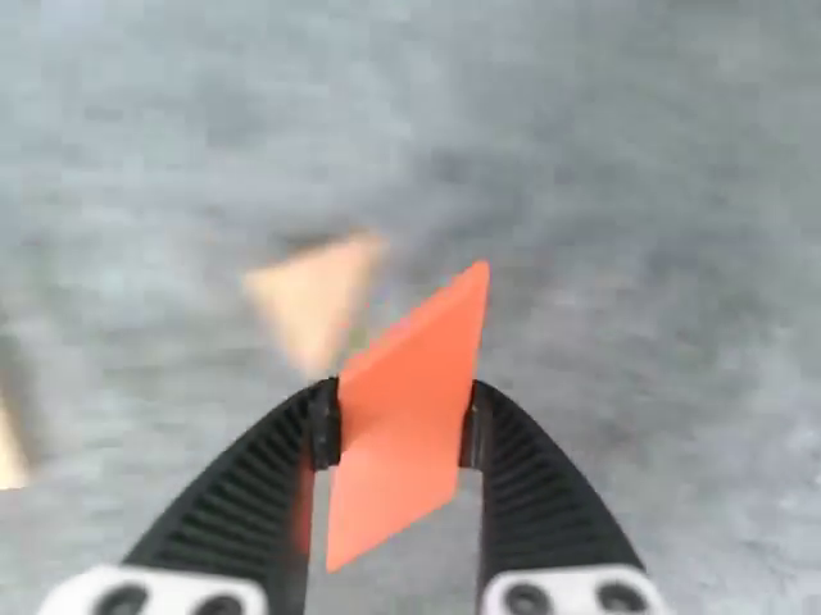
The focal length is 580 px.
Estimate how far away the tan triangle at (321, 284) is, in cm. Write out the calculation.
Real span ≈ 2.9 cm
Opposite edges: (308, 249), (346, 348)
Span in the image = sqrt((346 - 308)^2 + (348 - 249)^2) = 106 px
Distance = focal length * real span / span in the image = 580 * 2.9 / 106 = 15.9 cm
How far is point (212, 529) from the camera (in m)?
0.084
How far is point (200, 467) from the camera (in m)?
0.174
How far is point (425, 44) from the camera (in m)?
0.131
